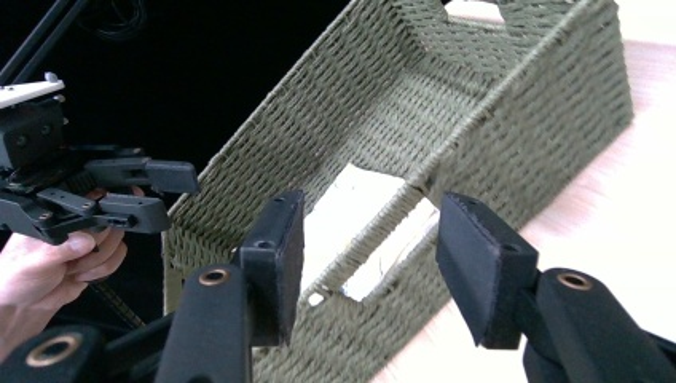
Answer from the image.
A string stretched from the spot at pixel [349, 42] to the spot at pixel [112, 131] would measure 72.7 cm.
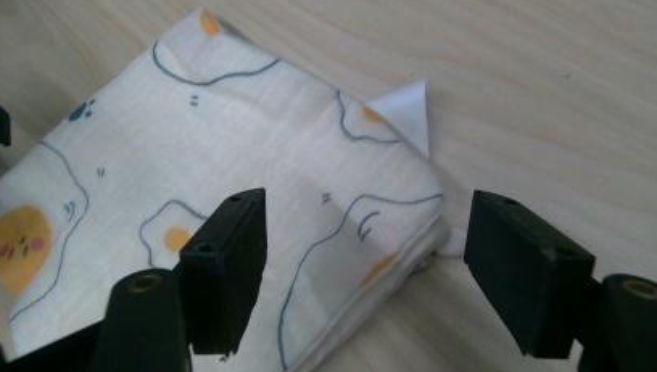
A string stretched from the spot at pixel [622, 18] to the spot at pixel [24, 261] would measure 26.6 cm.
